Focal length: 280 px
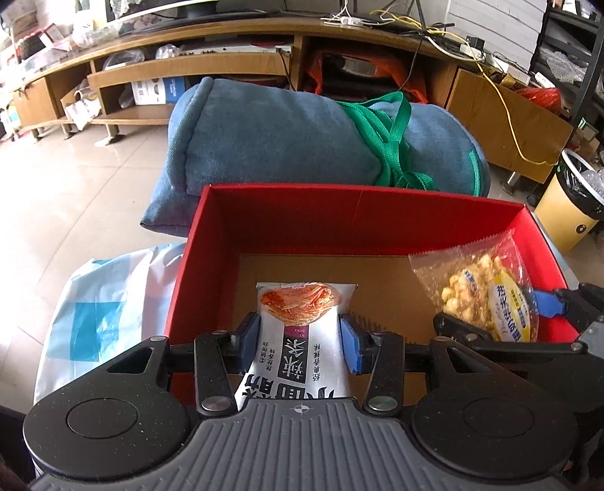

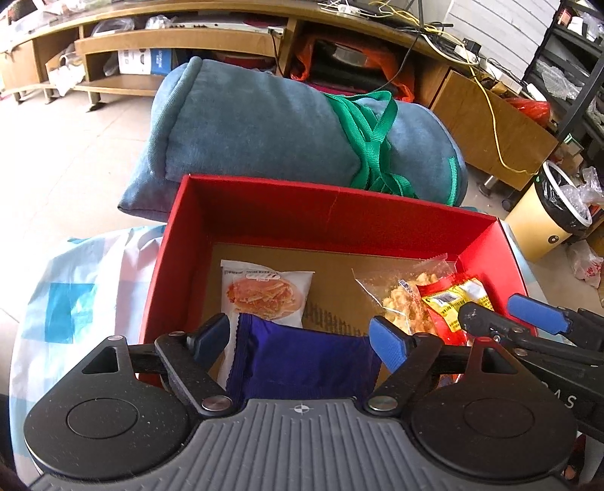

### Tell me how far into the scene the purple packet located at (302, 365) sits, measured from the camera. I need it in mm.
Around 166 millimetres.

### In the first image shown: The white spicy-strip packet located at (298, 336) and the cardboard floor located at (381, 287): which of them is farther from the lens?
The cardboard floor.

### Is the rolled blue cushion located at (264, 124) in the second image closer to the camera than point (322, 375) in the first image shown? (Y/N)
N.

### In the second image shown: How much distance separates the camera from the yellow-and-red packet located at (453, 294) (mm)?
Around 193 millimetres.

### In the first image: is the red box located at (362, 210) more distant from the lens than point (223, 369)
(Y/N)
Y.

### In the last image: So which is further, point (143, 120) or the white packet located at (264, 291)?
Point (143, 120).

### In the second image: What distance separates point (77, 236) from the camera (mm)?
Around 490 millimetres.

